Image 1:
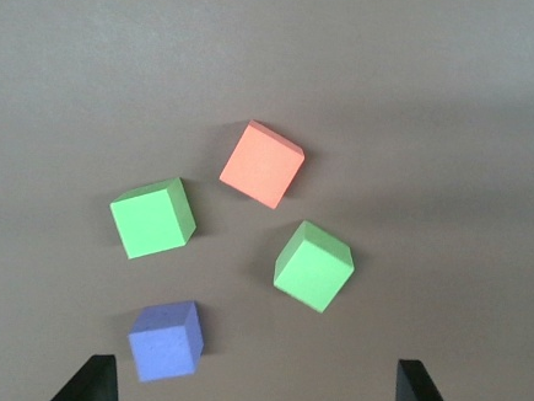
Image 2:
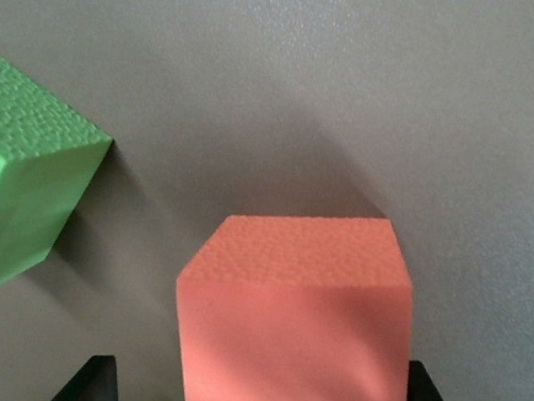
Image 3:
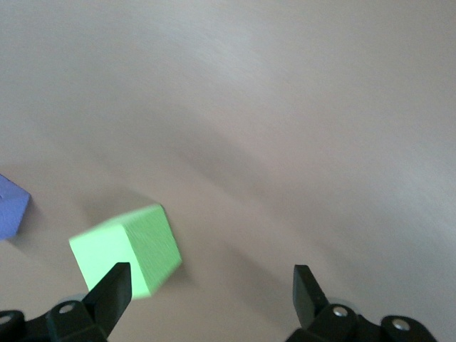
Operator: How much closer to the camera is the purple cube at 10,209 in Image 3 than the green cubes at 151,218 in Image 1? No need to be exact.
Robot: 172 mm
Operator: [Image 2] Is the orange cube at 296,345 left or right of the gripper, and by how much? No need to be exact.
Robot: 13 mm to the right
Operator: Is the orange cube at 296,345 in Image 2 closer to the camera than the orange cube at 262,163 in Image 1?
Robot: yes
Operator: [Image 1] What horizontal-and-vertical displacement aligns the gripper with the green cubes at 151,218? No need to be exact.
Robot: 121 mm to the left and 22 mm up
